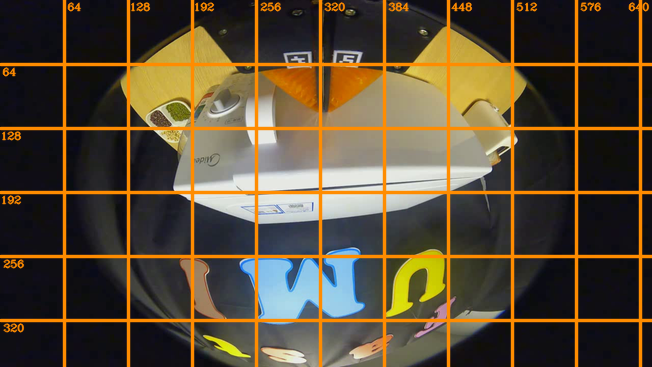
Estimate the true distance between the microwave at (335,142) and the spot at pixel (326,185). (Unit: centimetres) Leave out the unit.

3.9

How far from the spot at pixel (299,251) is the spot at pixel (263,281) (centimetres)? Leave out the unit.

15.8

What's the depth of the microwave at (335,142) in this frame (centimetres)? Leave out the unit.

12.5

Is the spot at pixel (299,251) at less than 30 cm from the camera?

no

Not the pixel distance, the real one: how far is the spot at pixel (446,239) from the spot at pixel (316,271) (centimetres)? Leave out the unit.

54.0

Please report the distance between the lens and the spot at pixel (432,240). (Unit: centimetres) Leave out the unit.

49.4

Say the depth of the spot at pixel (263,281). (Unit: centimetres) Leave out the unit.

36.5

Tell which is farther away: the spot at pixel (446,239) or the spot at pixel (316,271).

spot at pixel (446,239)

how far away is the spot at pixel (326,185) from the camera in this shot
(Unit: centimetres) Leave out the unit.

12.9

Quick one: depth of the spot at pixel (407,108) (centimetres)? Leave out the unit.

15.9

